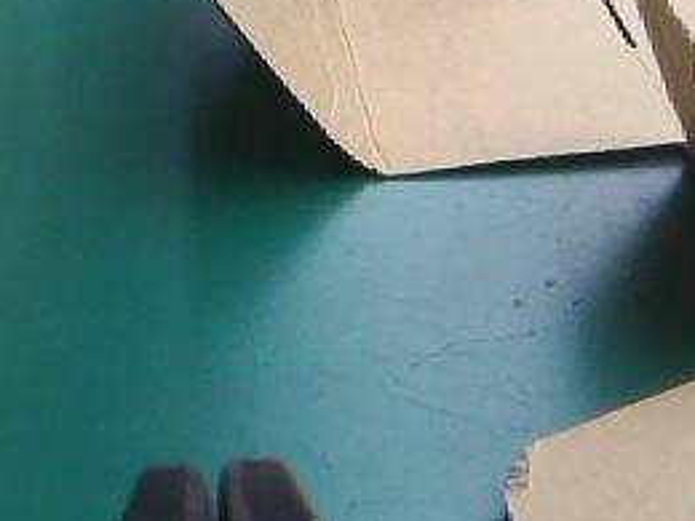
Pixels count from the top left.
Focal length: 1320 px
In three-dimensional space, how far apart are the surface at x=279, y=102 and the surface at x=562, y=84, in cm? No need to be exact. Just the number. 10
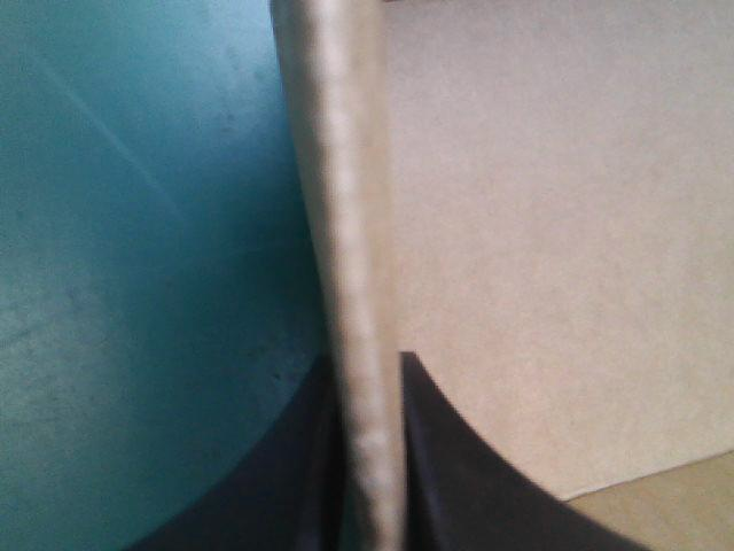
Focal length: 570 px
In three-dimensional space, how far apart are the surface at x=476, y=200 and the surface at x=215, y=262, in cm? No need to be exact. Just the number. 9
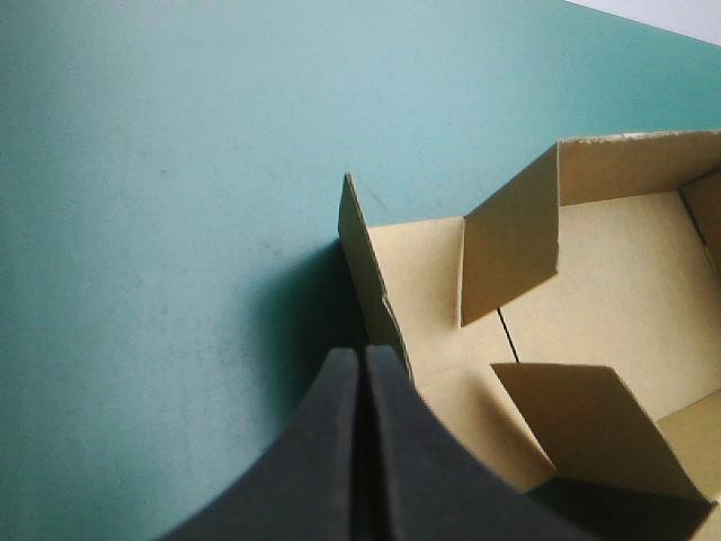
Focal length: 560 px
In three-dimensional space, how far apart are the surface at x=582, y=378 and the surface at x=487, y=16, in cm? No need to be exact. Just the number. 37
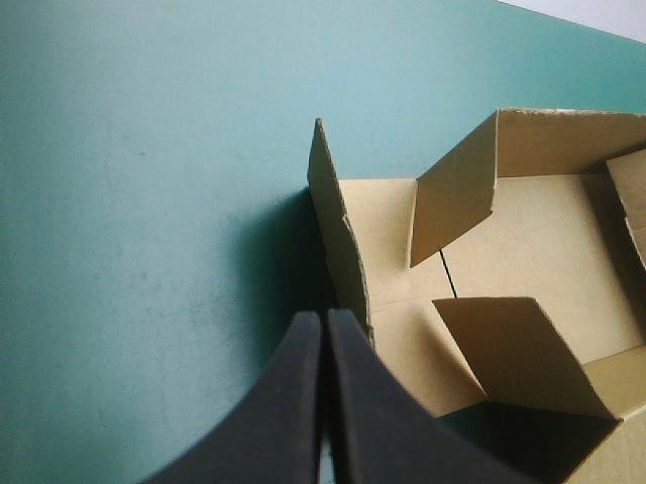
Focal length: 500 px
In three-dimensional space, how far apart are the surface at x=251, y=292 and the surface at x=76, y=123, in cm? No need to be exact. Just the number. 15
